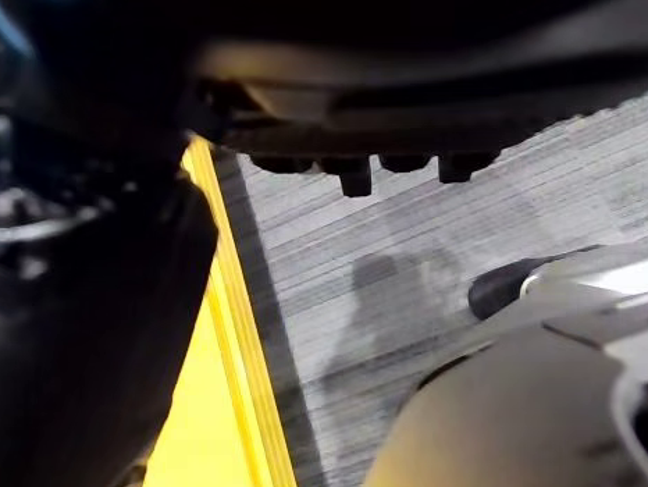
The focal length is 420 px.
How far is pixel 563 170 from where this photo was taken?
609 millimetres

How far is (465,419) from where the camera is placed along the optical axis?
0.124 m

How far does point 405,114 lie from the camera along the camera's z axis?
0.056m

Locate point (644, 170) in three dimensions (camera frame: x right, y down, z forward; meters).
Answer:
(0.443, -0.100, 0.581)

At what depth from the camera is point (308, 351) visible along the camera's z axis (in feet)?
2.261

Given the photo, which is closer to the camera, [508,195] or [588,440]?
[588,440]

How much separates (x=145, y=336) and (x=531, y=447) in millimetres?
93

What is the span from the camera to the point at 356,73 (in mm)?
47

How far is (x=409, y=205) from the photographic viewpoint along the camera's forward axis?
26.36 inches

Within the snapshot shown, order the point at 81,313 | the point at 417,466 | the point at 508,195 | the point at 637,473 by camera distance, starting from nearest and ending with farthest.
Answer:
the point at 81,313 < the point at 637,473 < the point at 417,466 < the point at 508,195

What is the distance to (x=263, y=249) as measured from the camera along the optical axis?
0.729 meters

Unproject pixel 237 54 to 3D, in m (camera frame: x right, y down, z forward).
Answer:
(-0.009, -0.020, 0.045)

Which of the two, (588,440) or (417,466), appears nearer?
(588,440)

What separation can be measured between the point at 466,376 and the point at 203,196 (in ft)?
0.376

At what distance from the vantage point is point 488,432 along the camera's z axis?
114mm

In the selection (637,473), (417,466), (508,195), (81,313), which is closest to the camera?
(81,313)

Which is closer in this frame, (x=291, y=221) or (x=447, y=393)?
(x=447, y=393)

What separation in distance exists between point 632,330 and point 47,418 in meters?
0.146

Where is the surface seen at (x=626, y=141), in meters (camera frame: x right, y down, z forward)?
(0.424, -0.143, 0.591)

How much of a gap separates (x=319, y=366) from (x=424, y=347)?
171 millimetres

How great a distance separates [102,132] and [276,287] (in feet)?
2.193

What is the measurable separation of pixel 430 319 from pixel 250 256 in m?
0.316

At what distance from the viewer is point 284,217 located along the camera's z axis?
0.726 metres
